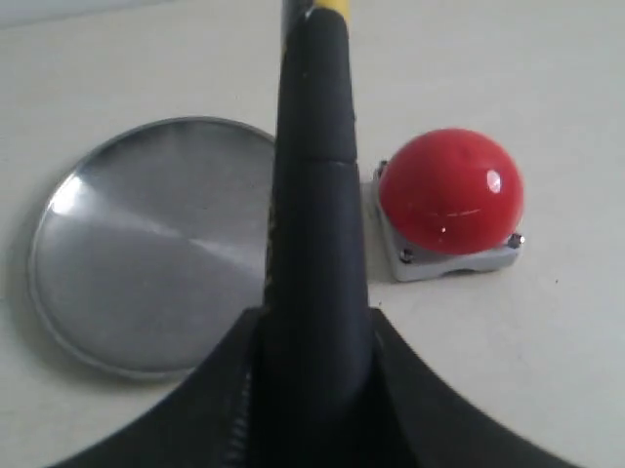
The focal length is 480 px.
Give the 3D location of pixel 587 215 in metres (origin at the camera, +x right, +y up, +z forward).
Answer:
(0.204, -0.003, 0.358)

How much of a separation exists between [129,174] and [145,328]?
0.123 metres

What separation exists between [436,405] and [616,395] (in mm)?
283

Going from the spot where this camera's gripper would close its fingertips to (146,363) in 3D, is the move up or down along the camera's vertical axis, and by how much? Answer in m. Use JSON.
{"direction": "down", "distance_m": 0.062}

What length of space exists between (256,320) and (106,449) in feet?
0.151

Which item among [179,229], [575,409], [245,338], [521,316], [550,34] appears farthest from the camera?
[550,34]

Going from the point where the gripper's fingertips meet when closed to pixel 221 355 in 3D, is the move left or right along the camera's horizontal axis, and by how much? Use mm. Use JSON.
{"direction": "left", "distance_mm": 18}

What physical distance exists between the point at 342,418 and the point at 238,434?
19mm

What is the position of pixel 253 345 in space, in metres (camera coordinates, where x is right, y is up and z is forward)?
(-0.011, -0.026, 0.093)

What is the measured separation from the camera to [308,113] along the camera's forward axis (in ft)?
0.360

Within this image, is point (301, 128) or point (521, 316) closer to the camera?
point (301, 128)

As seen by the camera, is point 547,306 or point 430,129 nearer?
point 547,306

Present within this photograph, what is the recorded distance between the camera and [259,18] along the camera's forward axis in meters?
0.485

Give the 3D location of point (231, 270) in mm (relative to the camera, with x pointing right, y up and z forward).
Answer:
(-55, -41, 335)

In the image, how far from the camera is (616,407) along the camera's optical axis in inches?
11.31

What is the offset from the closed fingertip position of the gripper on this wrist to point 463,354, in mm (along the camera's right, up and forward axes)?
(94, -58, 185)

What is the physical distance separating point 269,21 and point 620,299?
386 mm

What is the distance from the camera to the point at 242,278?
332mm

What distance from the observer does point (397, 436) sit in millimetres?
71

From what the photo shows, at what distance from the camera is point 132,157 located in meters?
0.374

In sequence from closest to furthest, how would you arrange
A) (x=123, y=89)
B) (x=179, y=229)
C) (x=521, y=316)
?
(x=521, y=316), (x=179, y=229), (x=123, y=89)

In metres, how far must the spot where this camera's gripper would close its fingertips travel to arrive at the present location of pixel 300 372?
0.035

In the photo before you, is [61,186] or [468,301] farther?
[61,186]

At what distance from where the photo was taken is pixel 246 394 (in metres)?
0.081

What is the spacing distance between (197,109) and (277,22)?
0.134m

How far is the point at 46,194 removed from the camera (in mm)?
374

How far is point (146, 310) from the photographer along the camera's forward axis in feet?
1.052
